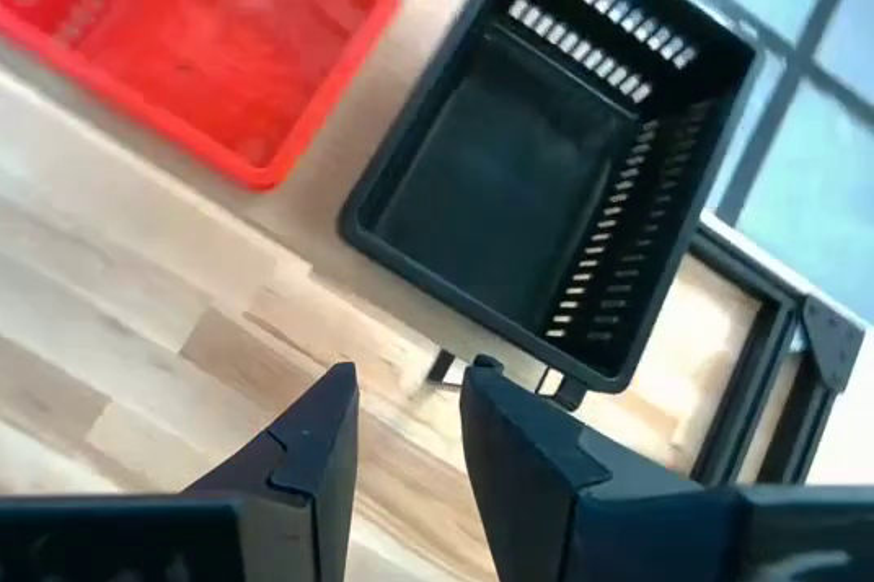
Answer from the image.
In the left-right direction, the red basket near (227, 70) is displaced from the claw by 0.107 meters to the left.
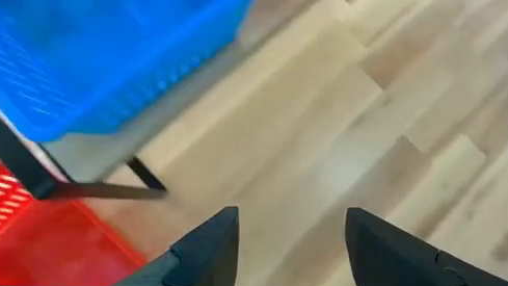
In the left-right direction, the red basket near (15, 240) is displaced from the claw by 0.231 meters to the left.
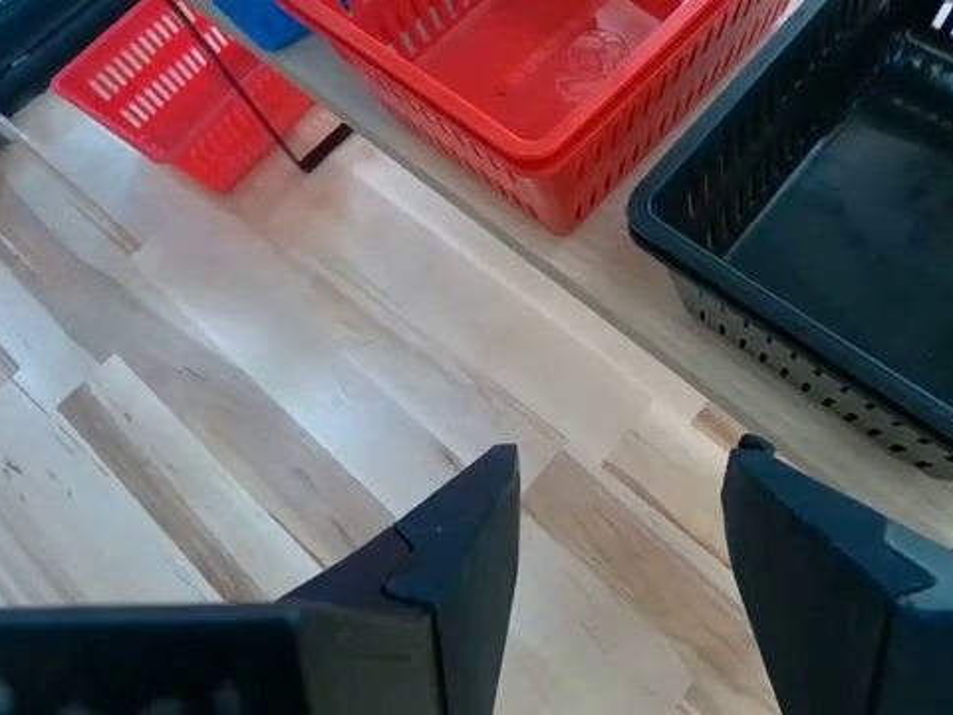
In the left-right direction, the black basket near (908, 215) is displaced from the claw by 0.095 meters to the right.
